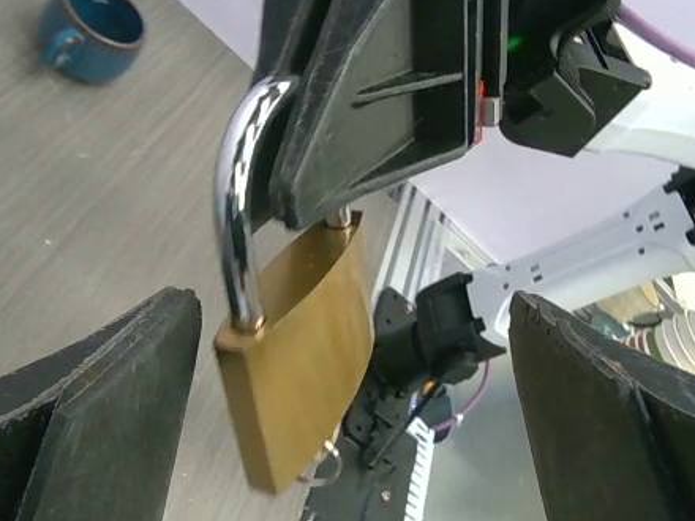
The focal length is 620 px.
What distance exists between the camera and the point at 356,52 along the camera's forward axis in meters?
0.143

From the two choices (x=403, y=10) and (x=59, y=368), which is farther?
(x=403, y=10)

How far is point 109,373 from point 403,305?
2.107ft

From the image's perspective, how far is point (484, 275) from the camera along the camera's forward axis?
1.846 ft

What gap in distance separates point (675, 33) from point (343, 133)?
2.186 feet

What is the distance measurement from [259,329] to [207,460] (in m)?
0.383

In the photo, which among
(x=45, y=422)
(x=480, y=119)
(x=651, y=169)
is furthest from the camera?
(x=651, y=169)

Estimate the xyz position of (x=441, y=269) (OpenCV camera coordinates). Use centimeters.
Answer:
(12.8, 1.1, 83.8)

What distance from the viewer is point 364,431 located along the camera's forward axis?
60.0 cm

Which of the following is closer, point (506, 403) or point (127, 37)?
point (127, 37)

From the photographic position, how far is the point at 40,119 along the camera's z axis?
1.730 feet

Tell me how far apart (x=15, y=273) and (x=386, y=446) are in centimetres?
35.8

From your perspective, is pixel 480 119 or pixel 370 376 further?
pixel 370 376

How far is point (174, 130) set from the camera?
0.627 metres

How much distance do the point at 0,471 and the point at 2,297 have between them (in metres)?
0.426

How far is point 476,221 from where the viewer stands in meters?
0.912

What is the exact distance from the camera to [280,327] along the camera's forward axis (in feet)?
0.486

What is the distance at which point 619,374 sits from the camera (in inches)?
3.55

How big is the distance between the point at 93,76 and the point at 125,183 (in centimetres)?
10.5

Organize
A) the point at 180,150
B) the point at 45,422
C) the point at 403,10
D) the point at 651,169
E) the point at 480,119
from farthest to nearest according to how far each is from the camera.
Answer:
the point at 651,169 > the point at 180,150 > the point at 480,119 > the point at 403,10 > the point at 45,422

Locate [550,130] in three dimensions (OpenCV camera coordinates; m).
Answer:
(0.100, -0.064, 0.299)

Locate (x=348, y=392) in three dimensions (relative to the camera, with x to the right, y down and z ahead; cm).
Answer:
(0.0, 3.9, 18.6)

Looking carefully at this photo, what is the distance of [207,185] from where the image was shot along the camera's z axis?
0.624m
